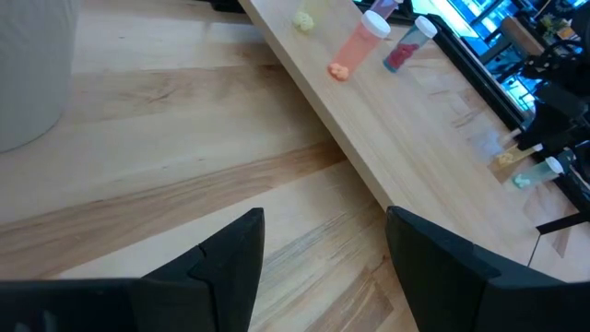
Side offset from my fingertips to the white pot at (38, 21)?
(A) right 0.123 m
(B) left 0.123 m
(B)
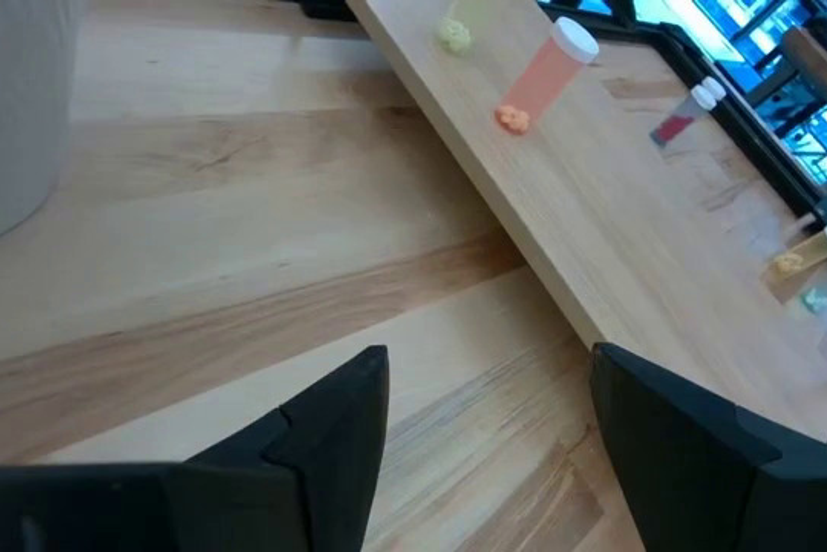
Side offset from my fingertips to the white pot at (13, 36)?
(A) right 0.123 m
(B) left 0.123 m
(B)
